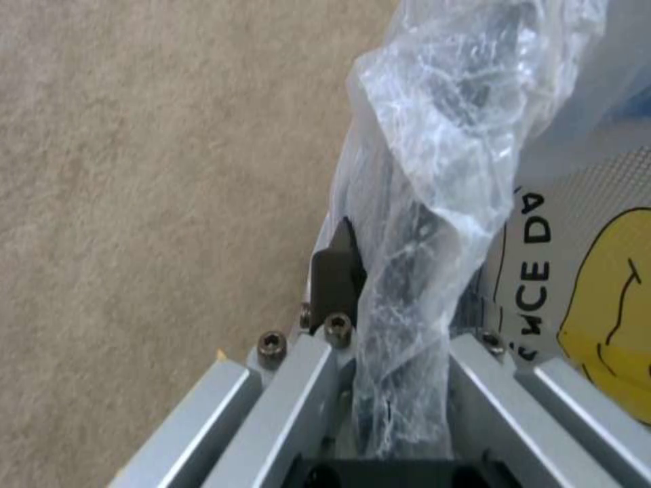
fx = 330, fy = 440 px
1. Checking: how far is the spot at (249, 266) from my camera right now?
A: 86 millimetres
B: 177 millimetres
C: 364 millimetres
C
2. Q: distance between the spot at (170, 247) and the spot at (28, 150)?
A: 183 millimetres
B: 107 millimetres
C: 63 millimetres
A
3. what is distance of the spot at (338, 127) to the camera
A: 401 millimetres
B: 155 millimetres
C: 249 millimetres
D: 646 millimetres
A
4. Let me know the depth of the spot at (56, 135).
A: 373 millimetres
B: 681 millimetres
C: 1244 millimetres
A
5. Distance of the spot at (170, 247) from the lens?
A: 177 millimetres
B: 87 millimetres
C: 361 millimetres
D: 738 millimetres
C
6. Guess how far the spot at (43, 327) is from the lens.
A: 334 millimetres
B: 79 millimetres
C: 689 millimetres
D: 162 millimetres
A
